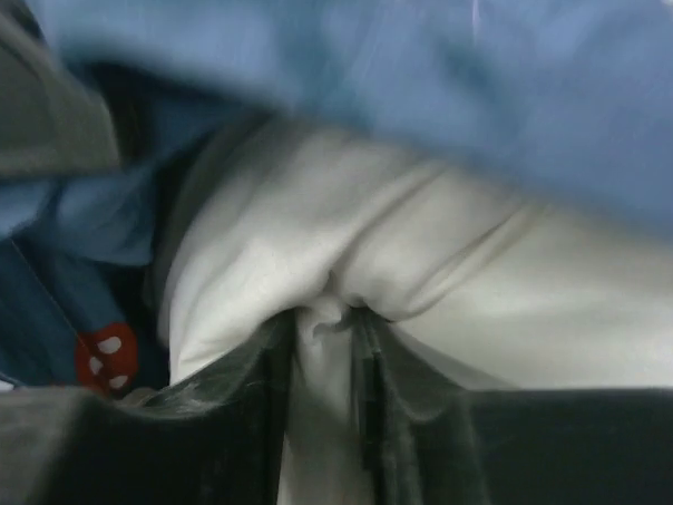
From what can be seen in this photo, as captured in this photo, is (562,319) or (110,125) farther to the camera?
(562,319)

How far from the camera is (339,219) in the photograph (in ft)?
0.43

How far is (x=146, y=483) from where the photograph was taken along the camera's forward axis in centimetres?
4.3

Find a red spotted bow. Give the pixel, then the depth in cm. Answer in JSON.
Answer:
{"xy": [106, 356], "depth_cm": 16.8}

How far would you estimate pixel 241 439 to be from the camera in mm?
70

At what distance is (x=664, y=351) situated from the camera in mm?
110

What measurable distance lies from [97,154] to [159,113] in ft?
0.04

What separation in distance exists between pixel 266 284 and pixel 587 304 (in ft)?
0.30

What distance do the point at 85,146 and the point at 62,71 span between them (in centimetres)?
1.3

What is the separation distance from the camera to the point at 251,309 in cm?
13.3

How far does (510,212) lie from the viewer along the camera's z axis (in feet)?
0.42

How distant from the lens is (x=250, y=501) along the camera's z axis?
3.02 inches

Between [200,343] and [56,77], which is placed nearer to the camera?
[56,77]

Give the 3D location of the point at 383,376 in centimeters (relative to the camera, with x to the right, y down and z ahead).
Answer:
(1.0, 2.5, 8.9)

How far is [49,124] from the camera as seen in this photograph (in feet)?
0.27

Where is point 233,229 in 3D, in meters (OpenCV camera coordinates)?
(-0.033, -0.008, 0.142)

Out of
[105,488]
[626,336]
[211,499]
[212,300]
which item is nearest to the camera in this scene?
[105,488]

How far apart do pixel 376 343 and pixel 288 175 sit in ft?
0.20
